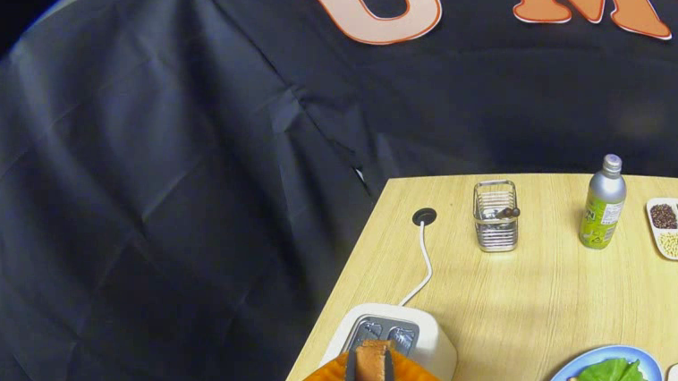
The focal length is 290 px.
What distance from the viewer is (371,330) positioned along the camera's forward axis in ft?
0.97

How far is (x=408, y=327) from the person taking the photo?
275 mm

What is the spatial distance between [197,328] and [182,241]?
27.6 centimetres

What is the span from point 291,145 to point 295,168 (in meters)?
0.09

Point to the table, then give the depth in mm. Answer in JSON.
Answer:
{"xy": [424, 216], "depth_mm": 633}

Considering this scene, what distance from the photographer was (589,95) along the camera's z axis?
42.3 cm

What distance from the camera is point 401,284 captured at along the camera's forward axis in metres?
0.52

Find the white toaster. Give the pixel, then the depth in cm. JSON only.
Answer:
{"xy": [439, 351], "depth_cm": 25.9}

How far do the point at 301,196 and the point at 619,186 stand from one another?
0.85 meters

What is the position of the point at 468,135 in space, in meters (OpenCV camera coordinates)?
(0.346, -0.185, 0.740)

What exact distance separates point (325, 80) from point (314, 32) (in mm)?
185

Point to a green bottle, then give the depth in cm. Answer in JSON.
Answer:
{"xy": [603, 214], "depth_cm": 30.7}

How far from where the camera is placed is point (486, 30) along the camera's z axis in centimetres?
47.4

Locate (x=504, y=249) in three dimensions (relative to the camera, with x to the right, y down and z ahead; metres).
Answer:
(0.293, 0.111, 0.453)

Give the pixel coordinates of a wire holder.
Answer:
(496, 216)

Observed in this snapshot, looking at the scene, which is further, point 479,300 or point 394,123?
point 394,123

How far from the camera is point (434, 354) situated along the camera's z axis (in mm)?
245

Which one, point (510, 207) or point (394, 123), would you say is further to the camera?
point (394, 123)

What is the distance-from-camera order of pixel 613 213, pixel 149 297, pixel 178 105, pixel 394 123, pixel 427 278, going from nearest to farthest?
pixel 613 213 < pixel 427 278 < pixel 149 297 < pixel 178 105 < pixel 394 123

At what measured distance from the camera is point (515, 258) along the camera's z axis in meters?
0.44

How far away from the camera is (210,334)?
0.67 m
